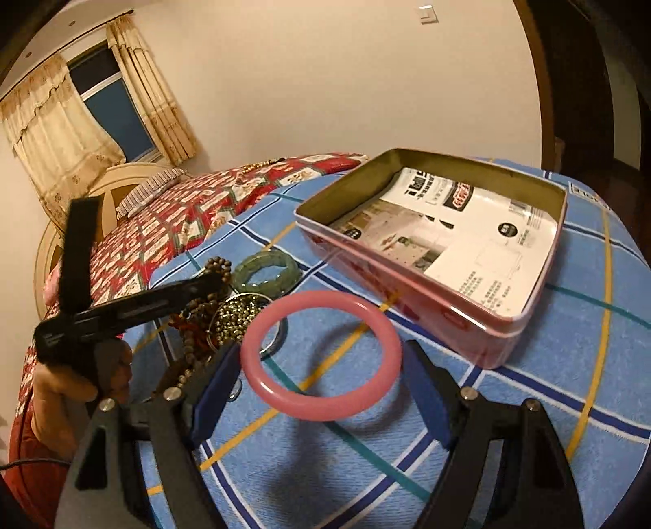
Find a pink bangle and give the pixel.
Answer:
(322, 358)

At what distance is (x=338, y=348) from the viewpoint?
0.153 m

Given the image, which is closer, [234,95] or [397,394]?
[397,394]

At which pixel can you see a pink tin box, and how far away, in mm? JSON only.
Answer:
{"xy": [440, 248], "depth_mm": 179}

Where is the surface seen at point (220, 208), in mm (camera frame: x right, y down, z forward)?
(-174, -125, 413)

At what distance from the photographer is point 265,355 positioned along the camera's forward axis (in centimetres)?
16.8

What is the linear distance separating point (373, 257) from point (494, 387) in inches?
4.03

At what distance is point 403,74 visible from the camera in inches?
33.08

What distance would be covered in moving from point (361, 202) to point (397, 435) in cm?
22.1

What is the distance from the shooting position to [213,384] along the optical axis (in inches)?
3.13

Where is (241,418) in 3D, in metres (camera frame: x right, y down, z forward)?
(-0.049, 0.089, 0.135)

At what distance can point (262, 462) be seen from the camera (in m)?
0.109

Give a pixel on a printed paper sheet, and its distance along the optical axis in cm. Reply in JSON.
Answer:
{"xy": [460, 232], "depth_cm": 18.1}

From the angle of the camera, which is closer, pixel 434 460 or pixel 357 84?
pixel 434 460

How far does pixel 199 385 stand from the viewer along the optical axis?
7.6 cm

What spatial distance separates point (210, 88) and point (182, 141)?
596 mm

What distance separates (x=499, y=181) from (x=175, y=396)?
260 millimetres

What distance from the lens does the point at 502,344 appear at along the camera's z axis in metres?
0.086

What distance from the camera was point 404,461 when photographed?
0.293 ft

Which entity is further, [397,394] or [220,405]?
[397,394]

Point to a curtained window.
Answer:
(110, 106)
